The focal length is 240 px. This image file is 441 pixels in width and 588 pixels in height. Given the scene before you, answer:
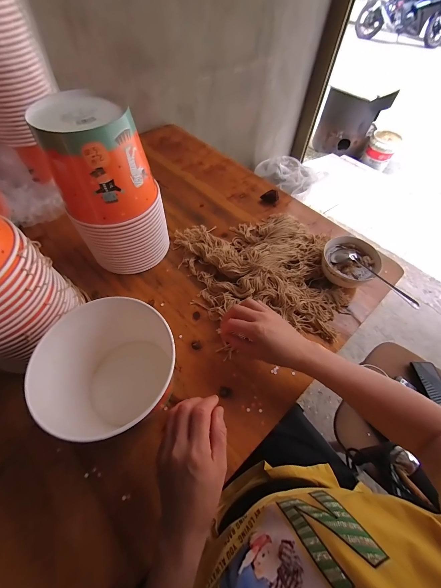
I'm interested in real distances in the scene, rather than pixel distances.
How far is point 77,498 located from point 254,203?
65.9 cm

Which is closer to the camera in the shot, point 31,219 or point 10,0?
point 10,0

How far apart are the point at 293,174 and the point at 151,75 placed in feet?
2.313

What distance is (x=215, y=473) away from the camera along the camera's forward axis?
26.2cm

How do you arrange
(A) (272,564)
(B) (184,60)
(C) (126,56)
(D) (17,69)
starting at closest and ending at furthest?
1. (A) (272,564)
2. (D) (17,69)
3. (C) (126,56)
4. (B) (184,60)

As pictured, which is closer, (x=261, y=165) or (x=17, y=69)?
(x=17, y=69)

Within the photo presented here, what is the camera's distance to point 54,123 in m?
0.316

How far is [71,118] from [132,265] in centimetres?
24.1

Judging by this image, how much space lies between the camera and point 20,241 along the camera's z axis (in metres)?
0.305

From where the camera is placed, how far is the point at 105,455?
0.348 meters

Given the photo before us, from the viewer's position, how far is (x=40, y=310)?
33.5cm

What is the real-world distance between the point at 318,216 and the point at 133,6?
0.718m

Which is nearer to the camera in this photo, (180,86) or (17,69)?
(17,69)

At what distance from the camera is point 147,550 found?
296 mm

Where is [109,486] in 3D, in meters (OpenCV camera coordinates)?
(-0.151, 0.261, 0.329)

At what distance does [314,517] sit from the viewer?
9.15 inches

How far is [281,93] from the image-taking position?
1.076m

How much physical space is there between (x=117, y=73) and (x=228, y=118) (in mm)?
472

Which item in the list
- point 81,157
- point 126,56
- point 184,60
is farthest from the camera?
point 184,60

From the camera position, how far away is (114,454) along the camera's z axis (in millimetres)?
350

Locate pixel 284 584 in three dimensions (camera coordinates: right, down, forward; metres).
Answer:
(0.055, 0.249, 0.208)

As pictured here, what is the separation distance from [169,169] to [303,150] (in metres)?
1.063

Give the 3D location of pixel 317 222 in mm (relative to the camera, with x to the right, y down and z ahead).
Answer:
(246, -182, 617)
